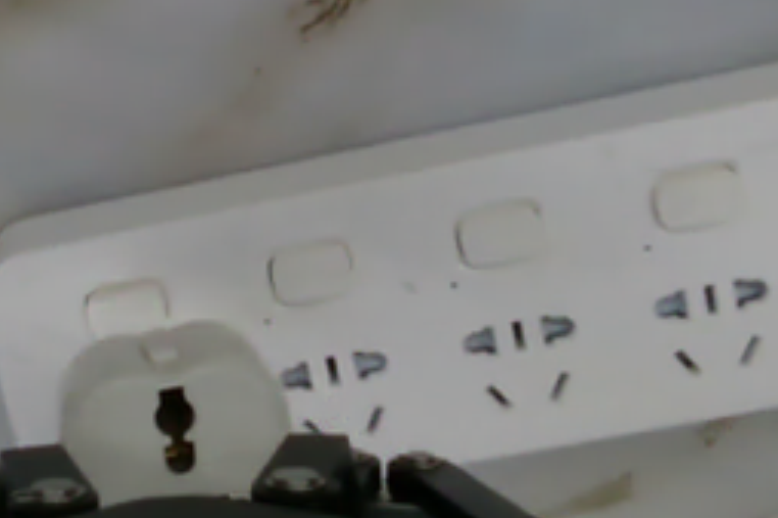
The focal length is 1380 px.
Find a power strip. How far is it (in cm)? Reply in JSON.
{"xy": [629, 265], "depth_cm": 30.6}
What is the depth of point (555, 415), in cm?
31.9
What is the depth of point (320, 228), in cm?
30.6
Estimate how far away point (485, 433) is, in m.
0.32
